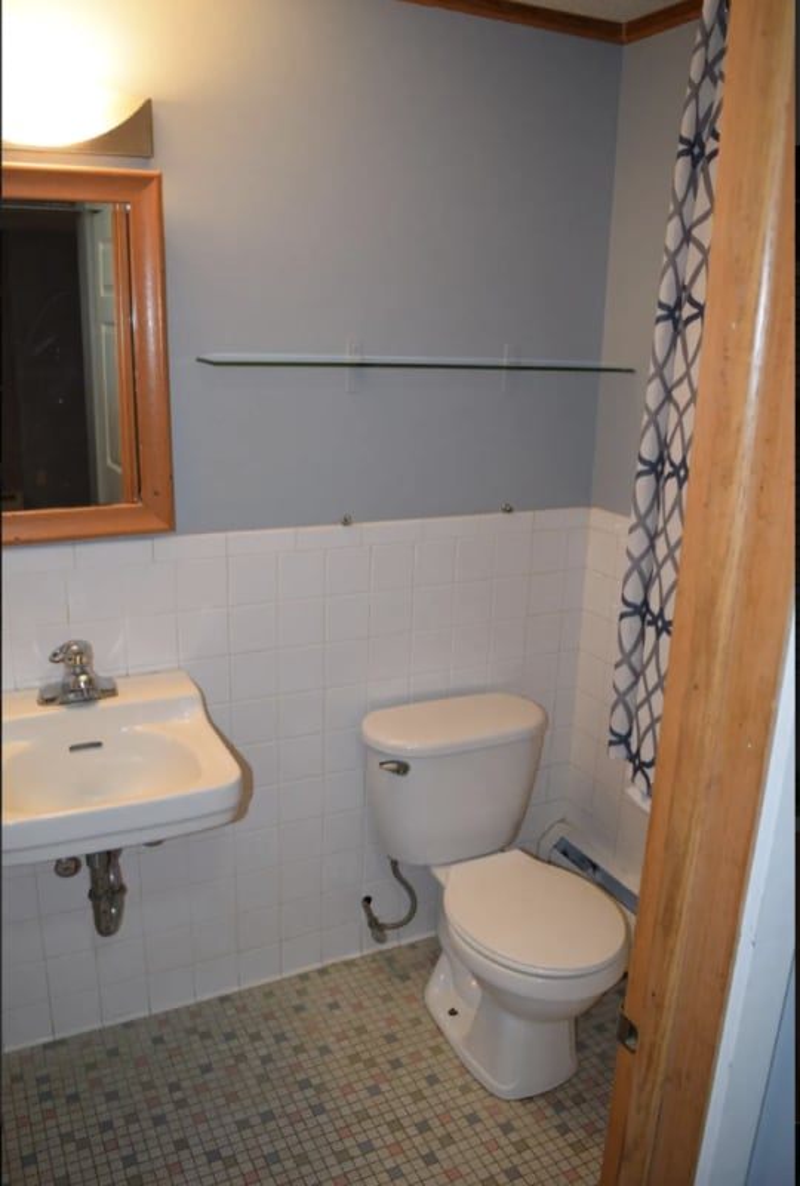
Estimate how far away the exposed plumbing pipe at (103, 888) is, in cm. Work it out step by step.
Endpoints: (99, 852), (113, 936)
Actual span ≈ 17.9 cm
Span in pixels = √((113 - 99)² + (936 - 852)²) = 85 px
Focal length ≈ 960 px
Distance = focal length · actual span / span in pixels = 960 · 17.9 / 85 = 202.2 cm
